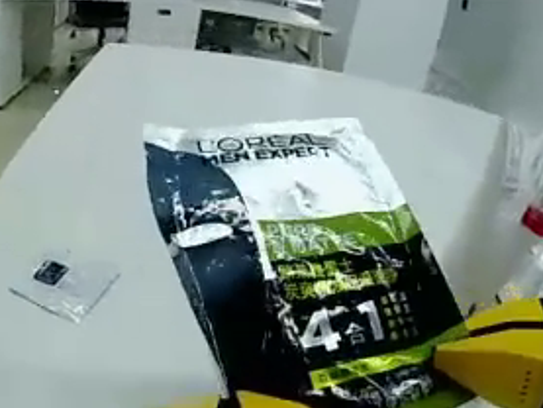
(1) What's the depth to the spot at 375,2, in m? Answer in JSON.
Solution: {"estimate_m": 2.388}
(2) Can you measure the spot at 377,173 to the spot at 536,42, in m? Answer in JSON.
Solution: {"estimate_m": 2.940}
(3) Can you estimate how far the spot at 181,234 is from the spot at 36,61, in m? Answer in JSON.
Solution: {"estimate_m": 2.938}
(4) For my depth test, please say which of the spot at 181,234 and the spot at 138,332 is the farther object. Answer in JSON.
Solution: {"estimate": "spot at 138,332"}
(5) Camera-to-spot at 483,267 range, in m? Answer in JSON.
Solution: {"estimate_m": 0.253}
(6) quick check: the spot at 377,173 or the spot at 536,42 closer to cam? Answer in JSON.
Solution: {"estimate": "spot at 377,173"}
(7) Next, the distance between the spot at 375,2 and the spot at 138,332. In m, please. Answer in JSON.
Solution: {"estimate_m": 2.651}
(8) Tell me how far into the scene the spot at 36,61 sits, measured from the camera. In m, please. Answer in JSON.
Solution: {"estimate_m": 2.424}
